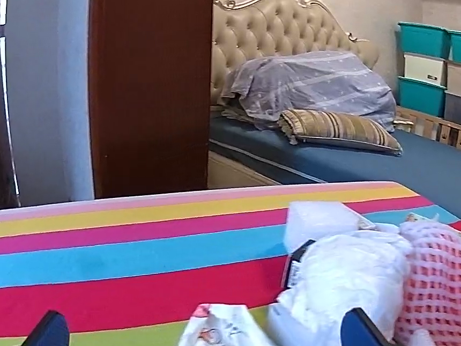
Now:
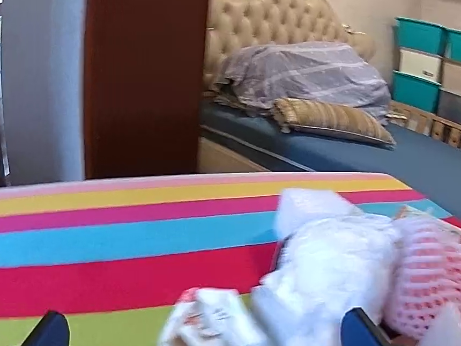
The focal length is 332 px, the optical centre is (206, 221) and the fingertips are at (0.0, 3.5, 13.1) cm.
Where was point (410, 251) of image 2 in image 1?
[418, 259]
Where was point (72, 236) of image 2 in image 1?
[83, 255]
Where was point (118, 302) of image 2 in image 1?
[129, 319]
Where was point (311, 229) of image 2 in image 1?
[321, 247]
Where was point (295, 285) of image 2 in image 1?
[308, 303]
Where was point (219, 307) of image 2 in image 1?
[230, 321]
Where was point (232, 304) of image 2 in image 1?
[244, 319]
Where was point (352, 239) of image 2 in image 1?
[362, 256]
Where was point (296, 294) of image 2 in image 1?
[309, 312]
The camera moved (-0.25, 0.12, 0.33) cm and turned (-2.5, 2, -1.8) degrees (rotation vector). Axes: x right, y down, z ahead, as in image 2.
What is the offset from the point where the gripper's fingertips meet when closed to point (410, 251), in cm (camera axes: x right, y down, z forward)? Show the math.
In image 1: (418, 259)
Lens distortion: too large to triangulate
Depth ≈ 18.7 cm
Right of the camera ≈ 13.3 cm
Down from the camera ≈ 2.0 cm
Offset = (right, down, depth) − fingertips = (13.3, 2.0, 18.7) − (0.0, 3.5, 13.1) = (13.3, -1.5, 5.6) cm
Between the fingers? no
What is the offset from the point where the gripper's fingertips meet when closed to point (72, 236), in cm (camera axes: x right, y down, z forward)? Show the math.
In image 1: (83, 255)
Lens distortion: small
With the camera's turn undone = (83, 255) rotated by (2.5, -2, 1.8) degrees = (69, 237)
Parallax in x = 69 − 72 = -3 px, too small to triangulate
Depth ≈ 32.6 cm
Right of the camera ≈ -14.0 cm
Down from the camera ≈ 1.6 cm
Offset = (right, down, depth) − fingertips = (-14.0, 1.6, 32.6) − (0.0, 3.5, 13.1) = (-14.0, -1.9, 19.5) cm
Between the fingers? no
